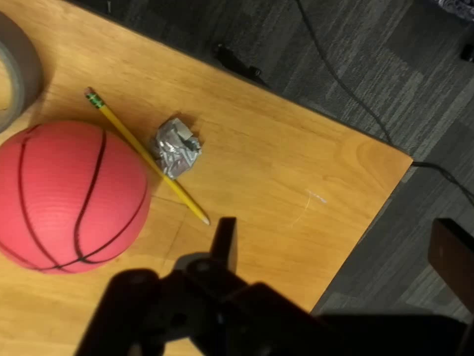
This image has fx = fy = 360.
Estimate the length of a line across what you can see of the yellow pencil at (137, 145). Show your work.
True span ≈ 18.2 cm
Endpoints: (86, 89), (209, 224)
Span in the image = sqrt((209 - 86)^2 + (224 - 89)^2) = 183 px
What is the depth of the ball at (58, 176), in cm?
26.0
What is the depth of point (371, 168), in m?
0.43
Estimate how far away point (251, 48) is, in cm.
120.9
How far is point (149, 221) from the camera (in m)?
0.39
